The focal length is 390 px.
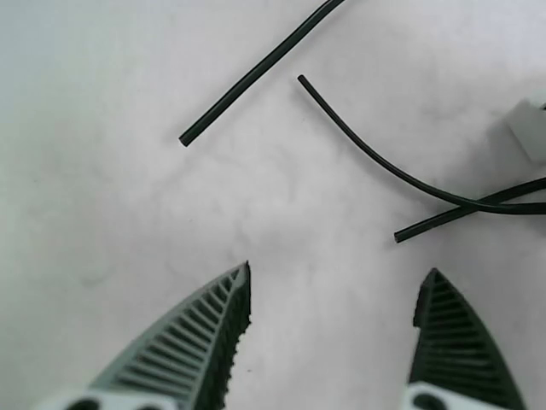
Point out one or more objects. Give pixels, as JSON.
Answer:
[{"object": "curved cord", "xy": [375, 154]}]

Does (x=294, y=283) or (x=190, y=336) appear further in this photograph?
(x=294, y=283)

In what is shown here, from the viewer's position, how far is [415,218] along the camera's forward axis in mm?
164

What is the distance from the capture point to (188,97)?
175mm

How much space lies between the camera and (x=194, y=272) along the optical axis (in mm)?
169

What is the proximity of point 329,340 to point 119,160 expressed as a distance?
0.12 meters

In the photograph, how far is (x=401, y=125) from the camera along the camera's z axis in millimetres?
167

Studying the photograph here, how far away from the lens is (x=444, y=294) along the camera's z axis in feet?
0.36

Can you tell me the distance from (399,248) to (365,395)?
0.204 ft

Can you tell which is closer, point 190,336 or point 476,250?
point 190,336

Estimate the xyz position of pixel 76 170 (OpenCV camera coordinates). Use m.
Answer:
(-0.086, -0.013, 0.178)

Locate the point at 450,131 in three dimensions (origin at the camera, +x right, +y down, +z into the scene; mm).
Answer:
(79, -29, 165)

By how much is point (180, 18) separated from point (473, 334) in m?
0.17

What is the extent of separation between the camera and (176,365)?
87 mm

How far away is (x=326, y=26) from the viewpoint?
6.75 inches

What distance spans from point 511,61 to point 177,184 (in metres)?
0.15

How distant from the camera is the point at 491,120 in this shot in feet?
0.54
